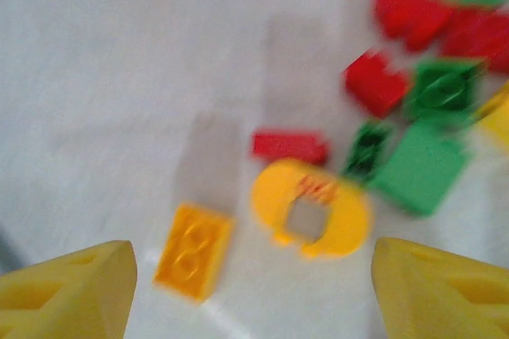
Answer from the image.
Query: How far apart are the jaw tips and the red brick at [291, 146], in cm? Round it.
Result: 10 centimetres from the fingertips.
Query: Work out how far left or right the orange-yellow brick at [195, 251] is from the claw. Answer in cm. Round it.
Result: I'd say 3 centimetres to the left.
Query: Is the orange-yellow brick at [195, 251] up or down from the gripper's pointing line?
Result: Go down.
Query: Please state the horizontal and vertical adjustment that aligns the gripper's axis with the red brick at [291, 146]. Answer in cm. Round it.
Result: Shift 2 centimetres to the right and 2 centimetres down.
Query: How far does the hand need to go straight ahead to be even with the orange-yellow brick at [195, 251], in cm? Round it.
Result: 8 centimetres forward.
